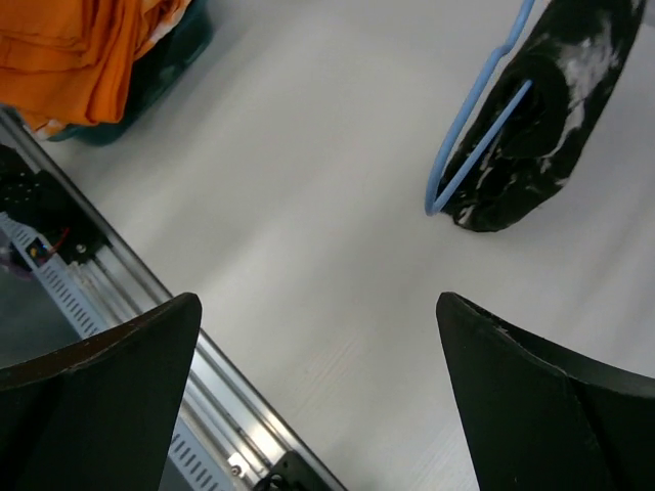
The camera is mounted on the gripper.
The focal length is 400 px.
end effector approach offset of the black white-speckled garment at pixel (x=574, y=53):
13.6 centimetres
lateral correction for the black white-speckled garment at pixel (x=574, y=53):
Right
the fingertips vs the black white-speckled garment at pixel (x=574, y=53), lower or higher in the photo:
Lower
